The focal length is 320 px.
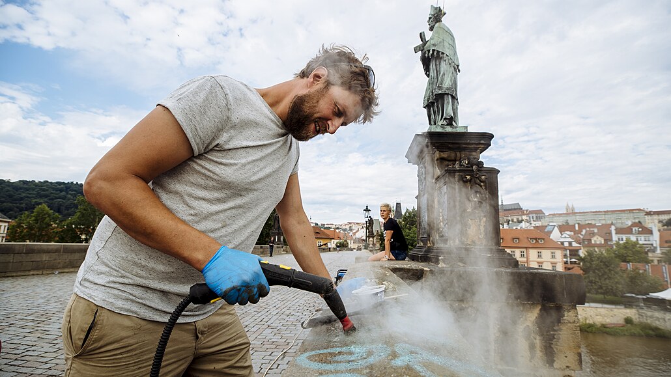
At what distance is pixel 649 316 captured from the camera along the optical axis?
28.7 meters

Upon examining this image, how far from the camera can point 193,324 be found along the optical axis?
1.28 m

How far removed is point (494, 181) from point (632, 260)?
195 feet

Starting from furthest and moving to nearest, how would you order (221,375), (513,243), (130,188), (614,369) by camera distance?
(513,243), (614,369), (221,375), (130,188)

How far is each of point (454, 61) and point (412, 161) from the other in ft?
7.26

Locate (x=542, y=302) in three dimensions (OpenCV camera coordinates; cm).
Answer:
(238, 131, 368)

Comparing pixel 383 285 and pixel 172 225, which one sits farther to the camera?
pixel 383 285

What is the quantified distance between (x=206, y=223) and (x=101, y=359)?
554 mm

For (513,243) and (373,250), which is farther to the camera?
(513,243)

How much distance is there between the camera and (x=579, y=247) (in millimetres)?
70688

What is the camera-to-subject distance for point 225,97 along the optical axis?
1.18 metres

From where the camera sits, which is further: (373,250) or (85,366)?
(373,250)

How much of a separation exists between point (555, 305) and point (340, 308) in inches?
135

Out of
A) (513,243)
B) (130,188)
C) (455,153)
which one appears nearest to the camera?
(130,188)

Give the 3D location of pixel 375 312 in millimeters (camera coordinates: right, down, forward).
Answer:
(258, 801, 2062)

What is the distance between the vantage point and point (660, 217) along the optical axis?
5806 centimetres

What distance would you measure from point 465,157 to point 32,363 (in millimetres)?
6361

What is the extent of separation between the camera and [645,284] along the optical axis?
4012 centimetres

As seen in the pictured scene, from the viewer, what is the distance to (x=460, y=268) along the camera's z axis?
4.12 meters

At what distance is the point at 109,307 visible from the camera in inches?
42.4

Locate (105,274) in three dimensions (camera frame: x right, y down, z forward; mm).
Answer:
(-794, 297, 1107)

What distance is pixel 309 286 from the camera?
1.23m

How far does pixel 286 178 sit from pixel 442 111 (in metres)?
5.54
